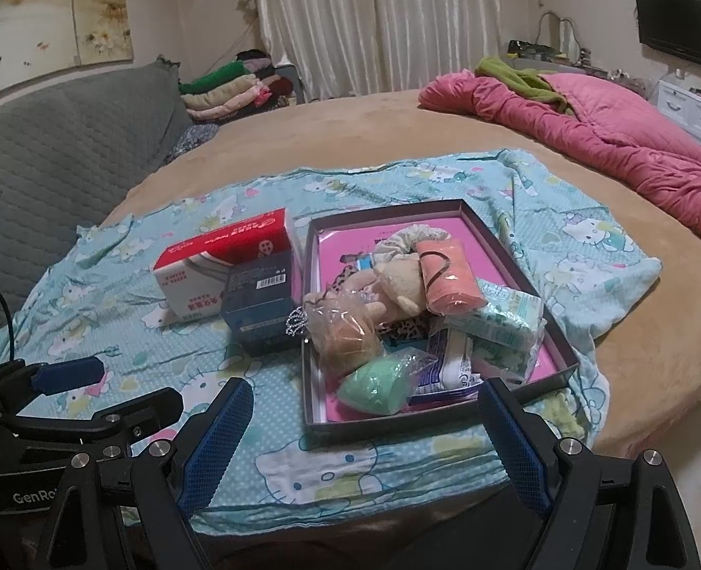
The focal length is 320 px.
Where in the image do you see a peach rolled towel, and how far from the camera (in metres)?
[449, 277], 0.227 metres

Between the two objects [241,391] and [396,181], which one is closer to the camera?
[241,391]

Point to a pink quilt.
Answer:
[630,147]

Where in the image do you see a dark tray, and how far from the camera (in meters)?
(560, 348), 0.231 meters

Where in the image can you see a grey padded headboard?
(66,147)

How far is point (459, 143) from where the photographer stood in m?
0.732

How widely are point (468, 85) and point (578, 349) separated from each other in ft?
3.348

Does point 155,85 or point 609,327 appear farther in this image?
point 155,85

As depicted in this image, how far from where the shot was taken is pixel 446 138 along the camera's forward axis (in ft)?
2.541

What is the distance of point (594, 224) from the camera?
376 mm

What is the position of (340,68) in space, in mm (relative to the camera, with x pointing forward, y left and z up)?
(2326, 118, 1911)

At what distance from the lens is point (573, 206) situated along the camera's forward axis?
1.370 feet

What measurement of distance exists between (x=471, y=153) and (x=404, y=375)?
0.618 metres

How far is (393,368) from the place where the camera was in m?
0.220

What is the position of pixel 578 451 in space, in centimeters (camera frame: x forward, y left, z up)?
(6.0, -6.1, -4.5)

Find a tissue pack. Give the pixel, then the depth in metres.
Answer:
[497,317], 0.218 metres

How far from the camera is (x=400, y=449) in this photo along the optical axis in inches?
8.19

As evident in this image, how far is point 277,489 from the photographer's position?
0.206 meters

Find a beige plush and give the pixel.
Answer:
[400,283]

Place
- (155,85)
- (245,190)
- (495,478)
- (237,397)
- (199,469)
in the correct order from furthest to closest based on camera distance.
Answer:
1. (155,85)
2. (245,190)
3. (495,478)
4. (237,397)
5. (199,469)

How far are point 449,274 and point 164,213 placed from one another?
2.338 feet

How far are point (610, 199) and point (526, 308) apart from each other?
0.466m

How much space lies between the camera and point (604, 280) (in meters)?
0.295
